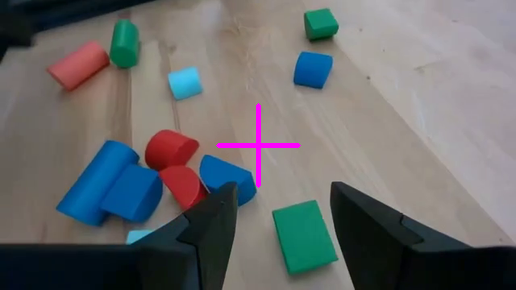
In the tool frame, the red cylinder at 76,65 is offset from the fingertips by 219 millimeters to the left, 37 millimeters up and 215 millimeters forward.
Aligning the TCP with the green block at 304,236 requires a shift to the right.
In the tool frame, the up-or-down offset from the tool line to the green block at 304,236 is 49 millimeters down.
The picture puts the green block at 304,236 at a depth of 155 millimeters.
